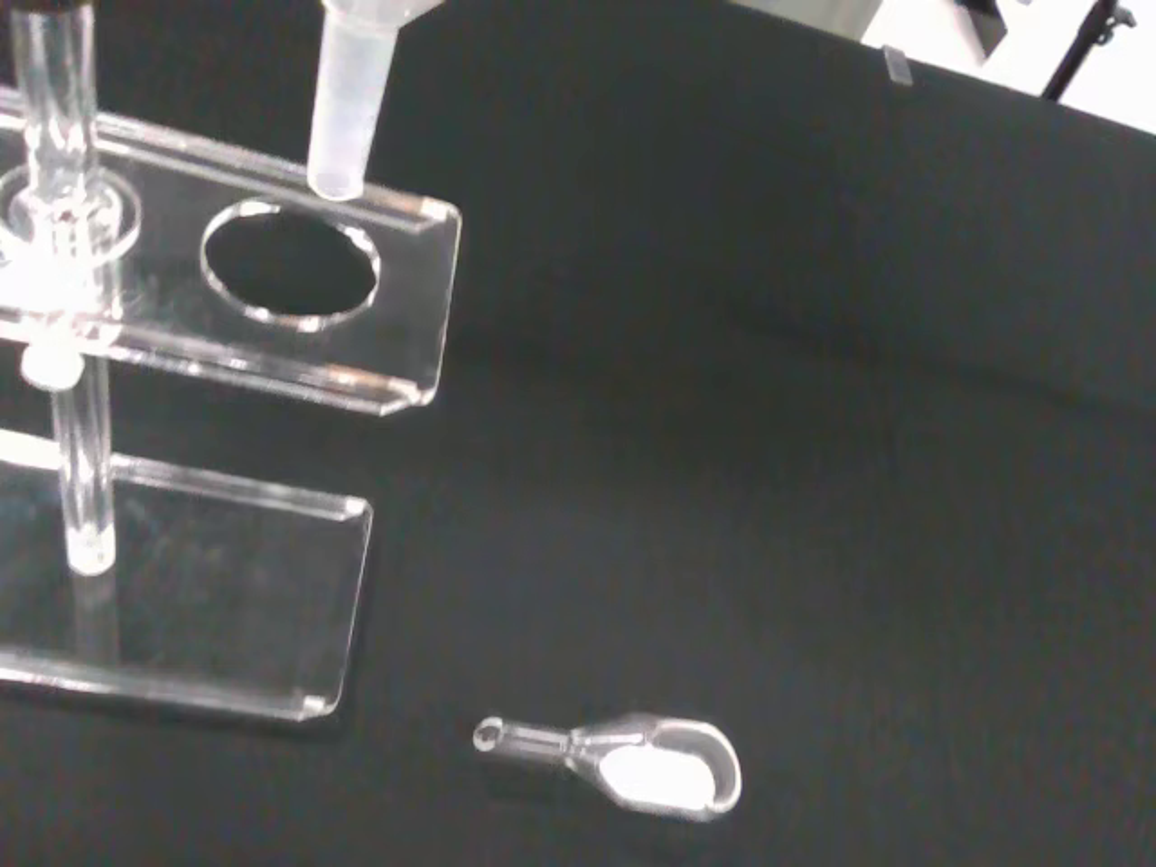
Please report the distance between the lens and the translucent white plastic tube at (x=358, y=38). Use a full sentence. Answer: From where the picture was taken, the translucent white plastic tube at (x=358, y=38) is about 265 mm away.
